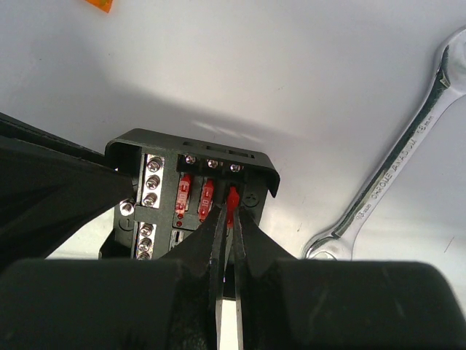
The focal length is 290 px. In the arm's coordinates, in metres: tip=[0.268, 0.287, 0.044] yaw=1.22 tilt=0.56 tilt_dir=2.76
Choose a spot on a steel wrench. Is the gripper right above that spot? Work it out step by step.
Steel wrench: pixel (333, 243)
Spot straight below the gripper: (225, 189)
Gap right in the picture ≈ 0.070 m
Gap up in the picture ≈ -0.038 m
Picture right, in the arm's axes = (cos(yaw), sin(yaw)) = (cos(1.22), sin(1.22)) = (0.344, 0.939)
Picture up, in the arm's axes = (-sin(yaw), cos(yaw)) = (-0.939, 0.344)
Move = gap right × picture right + gap up × picture up = 0.070 × (0.344, 0.939) + (-0.038) × (-0.939, 0.344) = (0.060, 0.053) m
Goal = tip + move = (0.268, 0.287) + (0.060, 0.053) = (0.328, 0.340) m
Length of the move = √(0.060² + 0.053²) = 0.080 m
Lined up (within 0.02 m)? 0.080 ≥ 0.02, so no
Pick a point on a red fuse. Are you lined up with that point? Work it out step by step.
Red fuse: pixel (185, 182)
Spot straight below the gripper: (225, 189)
Gap right in the picture ≈ -0.020 m
Gap up in the picture ≈ 0.015 m
Picture right, in the arm's axes = (cos(yaw), sin(yaw)) = (cos(1.22), sin(1.22)) = (0.344, 0.939)
Picture up, in the arm's axes = (-sin(yaw), cos(yaw)) = (-0.939, 0.344)
Move = gap right × picture right + gap up × picture up = -0.020 × (0.344, 0.939) + 0.015 × (-0.939, 0.344) = (-0.021, -0.014) m
Goal = tip + move = (0.268, 0.287) + (-0.021, -0.014) = (0.247, 0.273) m
Length of the move = √((-0.021)² + (-0.014)²) = 0.025 m
Lined up (within 0.02 m)? 0.025 ≥ 0.02, so no
